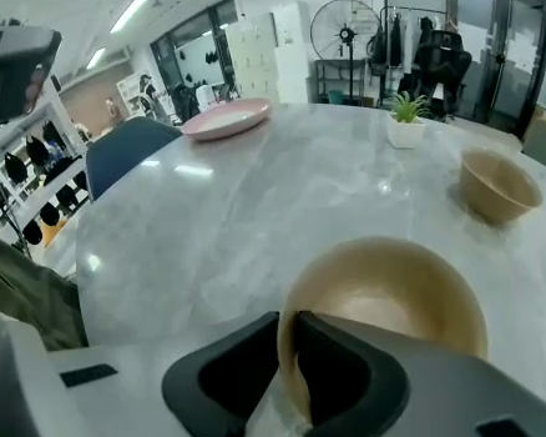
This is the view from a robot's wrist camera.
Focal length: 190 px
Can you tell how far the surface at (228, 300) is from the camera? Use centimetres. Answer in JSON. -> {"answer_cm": 15.9}
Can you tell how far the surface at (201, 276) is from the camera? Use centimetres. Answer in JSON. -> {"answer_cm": 18.1}
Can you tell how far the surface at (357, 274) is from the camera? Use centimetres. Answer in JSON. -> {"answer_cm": 12.3}
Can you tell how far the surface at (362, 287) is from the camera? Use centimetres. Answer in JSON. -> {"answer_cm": 12.5}
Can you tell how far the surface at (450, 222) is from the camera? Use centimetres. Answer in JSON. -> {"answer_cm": 15.7}
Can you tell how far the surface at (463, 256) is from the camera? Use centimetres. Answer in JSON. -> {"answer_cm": 13.0}
